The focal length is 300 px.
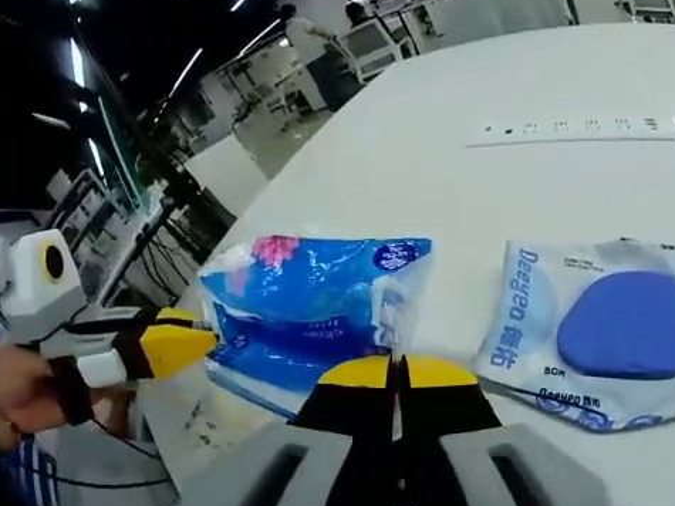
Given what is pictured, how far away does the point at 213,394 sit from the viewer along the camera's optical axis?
31.5 cm

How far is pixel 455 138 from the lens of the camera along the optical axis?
376 mm

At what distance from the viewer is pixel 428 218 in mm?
306

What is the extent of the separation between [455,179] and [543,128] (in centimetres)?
14.0

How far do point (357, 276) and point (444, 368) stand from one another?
2.46 inches

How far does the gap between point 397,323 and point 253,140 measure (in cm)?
522.5

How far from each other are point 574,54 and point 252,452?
0.699m

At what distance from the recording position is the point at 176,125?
4.822 meters

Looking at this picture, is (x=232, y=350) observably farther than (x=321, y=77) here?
No

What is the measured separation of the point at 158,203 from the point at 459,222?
1.787ft

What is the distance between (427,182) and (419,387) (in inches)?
11.86

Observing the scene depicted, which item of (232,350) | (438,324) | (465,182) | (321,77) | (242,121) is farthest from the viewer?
(242,121)

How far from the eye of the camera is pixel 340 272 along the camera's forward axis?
0.492 feet

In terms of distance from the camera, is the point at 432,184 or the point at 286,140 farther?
the point at 286,140

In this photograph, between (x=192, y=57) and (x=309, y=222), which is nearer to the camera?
(x=309, y=222)

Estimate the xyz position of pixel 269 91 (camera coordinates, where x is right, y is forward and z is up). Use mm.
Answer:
(-1280, 4560, 2705)

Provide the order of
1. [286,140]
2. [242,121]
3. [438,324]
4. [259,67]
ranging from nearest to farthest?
[438,324] < [286,140] < [259,67] < [242,121]

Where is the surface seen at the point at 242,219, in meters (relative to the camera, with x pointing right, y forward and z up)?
(-0.204, 0.616, 0.066)

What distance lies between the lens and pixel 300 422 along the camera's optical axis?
72 millimetres

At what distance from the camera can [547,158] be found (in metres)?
0.254

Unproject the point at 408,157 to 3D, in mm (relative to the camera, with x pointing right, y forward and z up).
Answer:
(101, 410, 139)

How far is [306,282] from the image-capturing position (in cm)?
15.6

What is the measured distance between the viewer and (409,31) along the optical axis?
2726 mm
